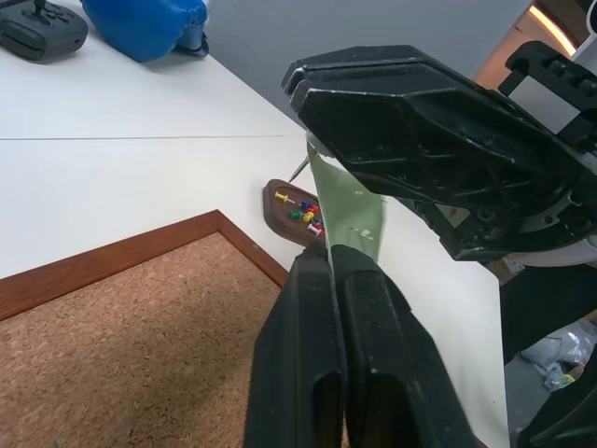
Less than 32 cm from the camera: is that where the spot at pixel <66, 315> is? Yes.
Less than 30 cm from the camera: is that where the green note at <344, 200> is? Yes.
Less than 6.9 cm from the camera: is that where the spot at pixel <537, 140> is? No.
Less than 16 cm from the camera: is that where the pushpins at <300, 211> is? No.
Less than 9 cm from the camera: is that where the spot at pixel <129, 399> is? No.
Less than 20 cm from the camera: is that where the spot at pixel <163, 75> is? No.
